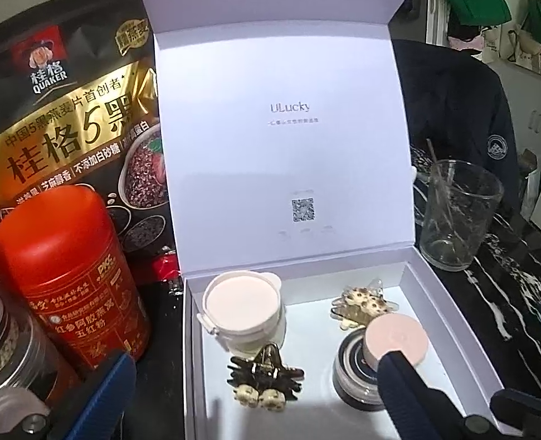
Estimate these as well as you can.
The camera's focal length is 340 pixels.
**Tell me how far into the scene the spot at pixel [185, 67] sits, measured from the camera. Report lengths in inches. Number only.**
10.7

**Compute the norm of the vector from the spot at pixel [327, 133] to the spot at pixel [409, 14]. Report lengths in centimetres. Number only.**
221.4

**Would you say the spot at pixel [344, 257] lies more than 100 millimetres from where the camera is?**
yes

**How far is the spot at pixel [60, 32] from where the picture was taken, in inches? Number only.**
8.2

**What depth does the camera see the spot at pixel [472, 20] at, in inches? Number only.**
56.1

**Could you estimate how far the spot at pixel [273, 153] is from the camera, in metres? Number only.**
0.288

